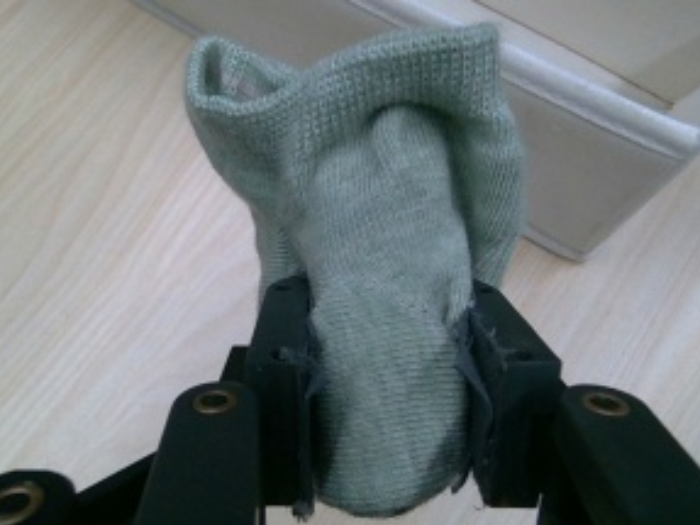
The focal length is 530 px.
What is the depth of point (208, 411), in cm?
6.9
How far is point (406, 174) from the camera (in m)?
0.10
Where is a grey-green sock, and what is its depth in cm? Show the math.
Location: (384, 245)
Edges: (338, 54), (434, 495)
Size in pixels = √((434 − 338)² + (495 − 54)²) = 451 px
Actual size ≈ 7.5 cm
Depth = focal length × actual size ÷ size in pixels = 530 × 7.5 ÷ 451 = 8.8 cm
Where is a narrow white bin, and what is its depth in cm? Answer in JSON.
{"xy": [608, 120], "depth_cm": 17.2}
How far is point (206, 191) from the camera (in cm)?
28.5
